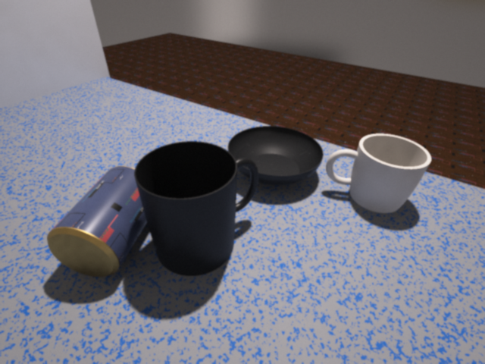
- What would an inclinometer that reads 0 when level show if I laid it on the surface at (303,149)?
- 49 deg
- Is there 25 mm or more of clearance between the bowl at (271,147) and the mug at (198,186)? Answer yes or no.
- yes
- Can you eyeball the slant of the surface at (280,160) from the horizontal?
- 0 deg
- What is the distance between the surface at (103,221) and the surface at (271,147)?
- 313 mm
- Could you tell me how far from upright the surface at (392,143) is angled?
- 1 deg
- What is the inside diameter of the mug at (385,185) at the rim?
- 79 mm
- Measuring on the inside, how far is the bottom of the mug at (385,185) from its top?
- 75 mm
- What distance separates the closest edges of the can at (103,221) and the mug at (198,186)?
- 9 mm
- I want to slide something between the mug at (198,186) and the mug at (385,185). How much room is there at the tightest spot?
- 117 mm
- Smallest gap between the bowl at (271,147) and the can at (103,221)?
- 117 mm
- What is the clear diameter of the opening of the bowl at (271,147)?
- 147 mm
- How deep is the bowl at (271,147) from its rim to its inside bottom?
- 38 mm
